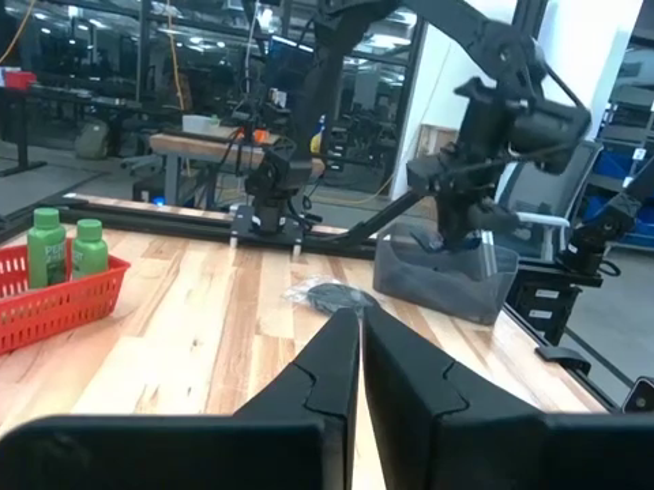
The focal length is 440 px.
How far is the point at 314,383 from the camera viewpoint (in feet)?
0.218

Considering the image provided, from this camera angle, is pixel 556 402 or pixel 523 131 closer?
pixel 556 402

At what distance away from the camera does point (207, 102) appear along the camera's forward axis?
3.575 metres

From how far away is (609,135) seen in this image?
376.5cm

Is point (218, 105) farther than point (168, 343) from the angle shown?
Yes

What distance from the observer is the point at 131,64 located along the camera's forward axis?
11.523 ft

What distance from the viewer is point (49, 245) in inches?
17.77

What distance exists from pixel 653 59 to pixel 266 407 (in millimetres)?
5009

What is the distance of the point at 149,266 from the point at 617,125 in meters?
4.291

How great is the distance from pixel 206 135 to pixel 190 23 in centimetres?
189.2

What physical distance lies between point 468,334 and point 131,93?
3714mm

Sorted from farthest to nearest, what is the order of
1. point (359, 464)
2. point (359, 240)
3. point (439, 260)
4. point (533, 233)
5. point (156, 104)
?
point (156, 104)
point (533, 233)
point (359, 240)
point (439, 260)
point (359, 464)

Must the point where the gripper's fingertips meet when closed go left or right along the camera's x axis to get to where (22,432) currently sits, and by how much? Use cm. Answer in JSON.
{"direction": "left", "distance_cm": 3.3}

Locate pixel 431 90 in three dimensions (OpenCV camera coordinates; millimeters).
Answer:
(930, -1381, 3950)

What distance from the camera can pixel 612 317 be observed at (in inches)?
117.19

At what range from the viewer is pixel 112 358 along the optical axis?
40.5cm

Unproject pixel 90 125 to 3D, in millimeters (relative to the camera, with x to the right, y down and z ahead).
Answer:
(-2065, -1041, 3819)

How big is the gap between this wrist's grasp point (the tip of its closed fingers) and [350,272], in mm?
603

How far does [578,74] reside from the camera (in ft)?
11.217

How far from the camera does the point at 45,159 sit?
3873 millimetres

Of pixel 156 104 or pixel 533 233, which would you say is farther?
pixel 156 104

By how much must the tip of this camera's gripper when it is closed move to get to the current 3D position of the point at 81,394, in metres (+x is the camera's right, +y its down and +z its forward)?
(-0.210, 0.102, 0.245)

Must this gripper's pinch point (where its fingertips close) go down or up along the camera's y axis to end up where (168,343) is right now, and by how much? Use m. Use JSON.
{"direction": "down", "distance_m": 0.080}

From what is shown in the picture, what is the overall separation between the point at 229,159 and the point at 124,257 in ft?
4.461

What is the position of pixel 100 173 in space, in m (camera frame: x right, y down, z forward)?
(-2.084, -0.657, 4.020)

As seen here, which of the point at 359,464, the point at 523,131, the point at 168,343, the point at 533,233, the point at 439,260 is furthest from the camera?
the point at 533,233

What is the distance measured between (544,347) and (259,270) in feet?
1.316
